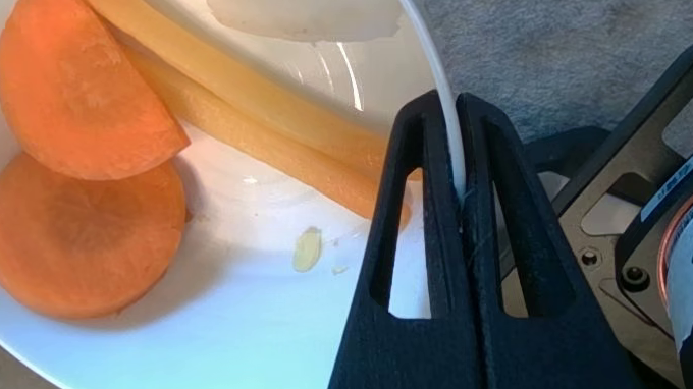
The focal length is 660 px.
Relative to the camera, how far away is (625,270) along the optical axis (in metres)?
0.269

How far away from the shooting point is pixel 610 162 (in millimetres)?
272

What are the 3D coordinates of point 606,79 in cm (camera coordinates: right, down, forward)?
(31.0, -13.6, 74.6)

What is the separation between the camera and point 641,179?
27.7 centimetres

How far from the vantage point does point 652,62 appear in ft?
2.369

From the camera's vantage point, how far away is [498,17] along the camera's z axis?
0.746 meters

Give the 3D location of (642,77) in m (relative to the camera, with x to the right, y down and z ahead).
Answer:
(0.347, -0.136, 0.731)

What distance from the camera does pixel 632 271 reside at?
0.269 metres

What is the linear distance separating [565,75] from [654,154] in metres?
0.521

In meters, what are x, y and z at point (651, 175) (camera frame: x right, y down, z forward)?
(0.130, -0.008, 0.269)

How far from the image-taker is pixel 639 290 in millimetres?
270

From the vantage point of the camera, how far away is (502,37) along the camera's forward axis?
29.71 inches

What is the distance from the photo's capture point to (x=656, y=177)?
268 mm
